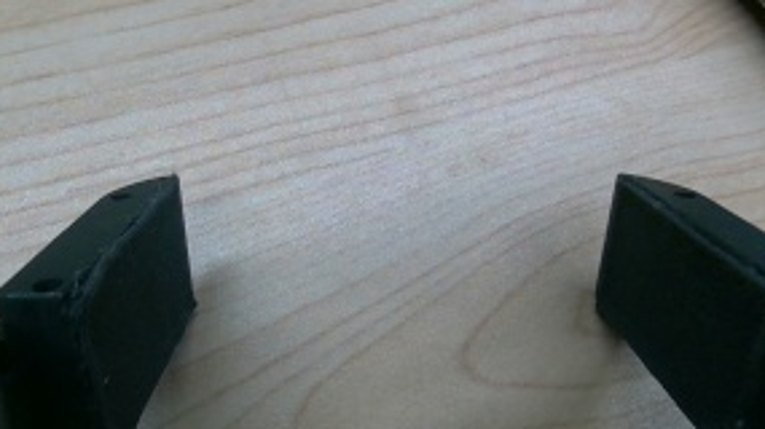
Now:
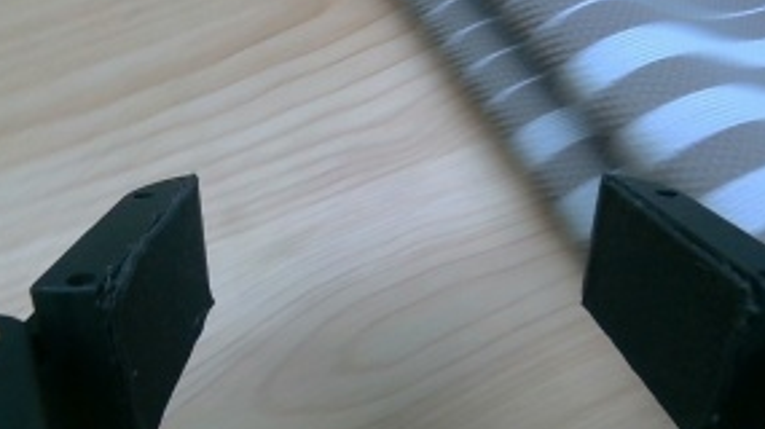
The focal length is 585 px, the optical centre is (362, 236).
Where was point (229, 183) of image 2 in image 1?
[395, 64]
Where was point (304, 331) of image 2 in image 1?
[519, 273]
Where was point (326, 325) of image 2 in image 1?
[549, 269]
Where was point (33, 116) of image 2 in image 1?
out of view
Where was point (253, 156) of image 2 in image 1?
[429, 31]
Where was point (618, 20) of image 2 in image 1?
out of view
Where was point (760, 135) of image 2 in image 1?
out of view
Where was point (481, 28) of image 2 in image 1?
out of view
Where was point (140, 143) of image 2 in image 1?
[271, 0]
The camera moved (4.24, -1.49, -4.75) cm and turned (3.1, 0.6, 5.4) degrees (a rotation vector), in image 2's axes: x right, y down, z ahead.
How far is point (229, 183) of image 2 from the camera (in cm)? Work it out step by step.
Match in image 1: (395, 64)
Lens distortion: small
Corrected for the turn = (395, 64) rotated by (-3.1, -0.6, -5.4) degrees = (374, 96)
Disparity in x = 374 - 229 = 145 px
Pixels from centre = 374 - 362 = 12 px
Depth = (focal length · move right - pixels from centre · move ahead) / disparity = (585 · 4.24 - 12 · (-4.75)) / 145 = (2480.4 - (-57)) / 145 = 2537.4 / 145 = 17.5 cm
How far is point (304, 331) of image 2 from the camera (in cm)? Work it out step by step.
Match in image 1: (519, 273)
Lens distortion: small
Corrected for the turn = (519, 273) rotated by (-3.1, -0.6, -5.4) degrees = (517, 290)
Disparity in x = 517 - 304 = 213 px
Pixels from centre = 517 - 362 = 155 px
Depth = (focal length · move right - pixels from centre · move ahead) / disparity = (585 · 4.24 - 155 · (-4.75)) / 213 = (2480.4 - (-736.25)) / 213 = 3216.65 / 213 = 15.1 cm
